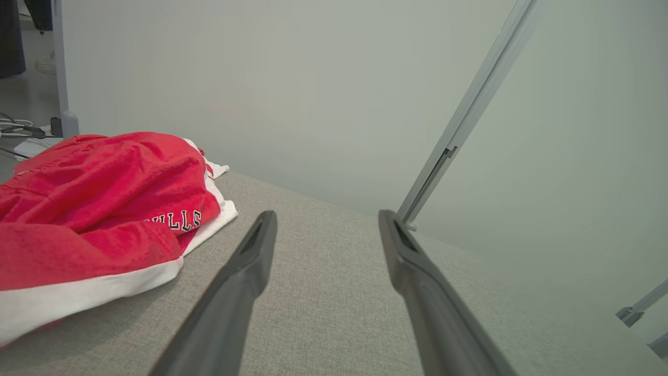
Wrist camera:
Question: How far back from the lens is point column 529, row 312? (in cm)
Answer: Approximately 37.5 cm.

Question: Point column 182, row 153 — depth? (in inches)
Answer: Approximately 10.7 in.

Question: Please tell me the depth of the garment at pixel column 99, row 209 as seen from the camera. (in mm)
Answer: Approximately 203 mm.

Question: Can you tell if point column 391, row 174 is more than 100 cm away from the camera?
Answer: Nope.

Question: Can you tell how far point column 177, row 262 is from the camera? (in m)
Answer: Approximately 0.218 m.

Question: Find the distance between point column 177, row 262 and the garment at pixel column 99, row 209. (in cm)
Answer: Approximately 7.5 cm.

